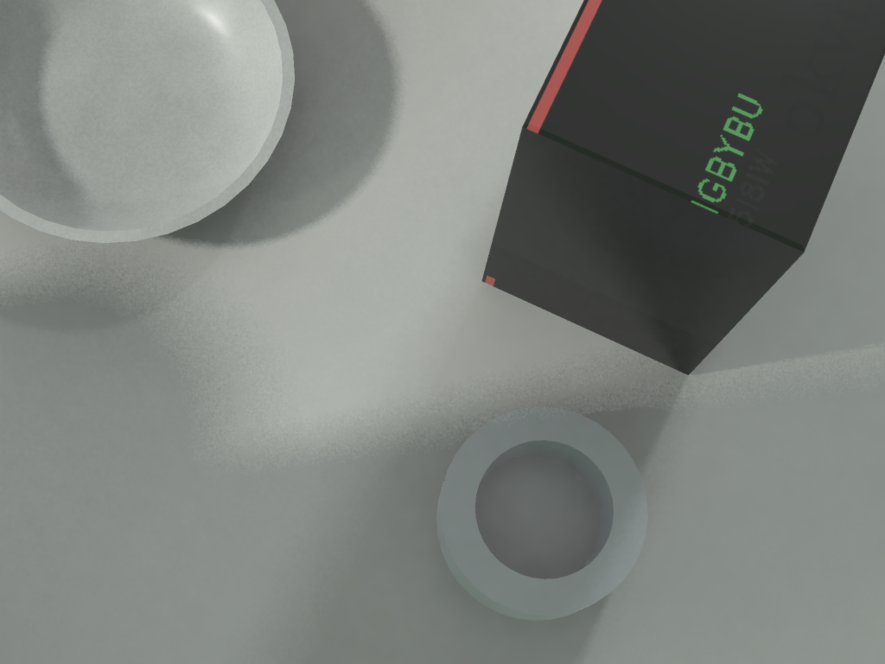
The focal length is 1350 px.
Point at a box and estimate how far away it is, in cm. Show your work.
Location: (681, 162)
Edge pixels: (541, 87), (824, 203)
Size in the image = √((824 - 541)² + (203 - 87)²) = 306 px
True size ≈ 5.7 cm
Depth = focal length × true size / size in the image = 1350 × 5.7 / 306 = 25.1 cm
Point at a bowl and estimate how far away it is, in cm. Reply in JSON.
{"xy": [136, 111], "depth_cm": 34.8}
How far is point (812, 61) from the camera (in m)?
0.260
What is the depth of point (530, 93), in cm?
36.0
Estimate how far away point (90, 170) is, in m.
0.343
